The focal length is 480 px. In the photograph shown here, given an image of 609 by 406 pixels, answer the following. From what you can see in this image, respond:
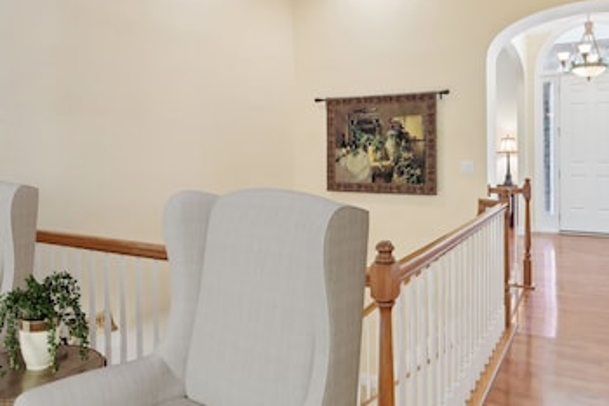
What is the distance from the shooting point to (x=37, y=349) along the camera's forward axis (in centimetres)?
198

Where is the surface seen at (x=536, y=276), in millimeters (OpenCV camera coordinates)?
(2414, 758, 4710)

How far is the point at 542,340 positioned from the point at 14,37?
387 centimetres

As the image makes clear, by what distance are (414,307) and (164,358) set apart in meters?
0.97

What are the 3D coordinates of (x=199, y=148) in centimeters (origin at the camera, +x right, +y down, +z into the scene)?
(-85, -48, 420)

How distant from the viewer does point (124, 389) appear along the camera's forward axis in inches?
67.4

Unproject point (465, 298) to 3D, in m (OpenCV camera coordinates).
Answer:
(0.89, 0.51, 2.56)

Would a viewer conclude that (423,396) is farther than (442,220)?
No

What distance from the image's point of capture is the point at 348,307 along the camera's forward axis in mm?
1460

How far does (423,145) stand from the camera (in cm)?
438

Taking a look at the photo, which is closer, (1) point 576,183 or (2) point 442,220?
(2) point 442,220

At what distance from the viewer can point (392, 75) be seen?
4.50 metres

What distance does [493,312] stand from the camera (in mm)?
3140

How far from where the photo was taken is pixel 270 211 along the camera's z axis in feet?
5.33

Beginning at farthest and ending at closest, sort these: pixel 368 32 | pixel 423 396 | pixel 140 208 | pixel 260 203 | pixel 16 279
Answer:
1. pixel 368 32
2. pixel 140 208
3. pixel 16 279
4. pixel 423 396
5. pixel 260 203

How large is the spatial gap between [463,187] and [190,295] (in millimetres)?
3046

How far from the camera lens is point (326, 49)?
489 centimetres

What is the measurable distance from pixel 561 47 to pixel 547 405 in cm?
586

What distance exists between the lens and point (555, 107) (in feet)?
21.5

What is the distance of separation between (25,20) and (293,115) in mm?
2639

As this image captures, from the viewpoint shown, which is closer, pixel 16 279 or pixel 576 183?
pixel 16 279

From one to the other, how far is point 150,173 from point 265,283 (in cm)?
249

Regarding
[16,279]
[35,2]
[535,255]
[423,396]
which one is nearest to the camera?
[423,396]
